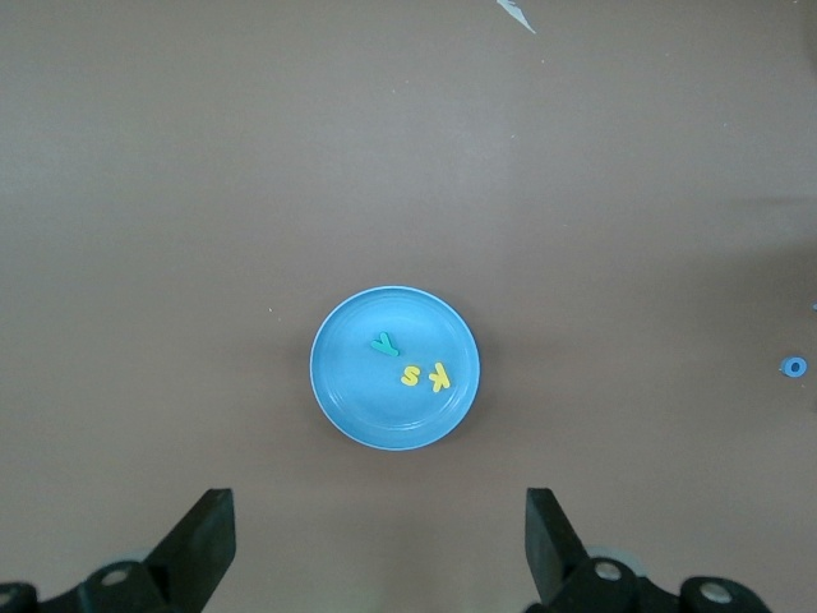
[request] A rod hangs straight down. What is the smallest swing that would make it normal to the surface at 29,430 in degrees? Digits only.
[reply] 0
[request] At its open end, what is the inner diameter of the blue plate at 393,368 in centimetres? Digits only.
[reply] 19
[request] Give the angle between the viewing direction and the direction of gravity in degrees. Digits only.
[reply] 9
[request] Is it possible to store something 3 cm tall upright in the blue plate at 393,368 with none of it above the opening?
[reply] no
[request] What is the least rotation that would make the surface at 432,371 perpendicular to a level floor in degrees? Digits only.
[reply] 83
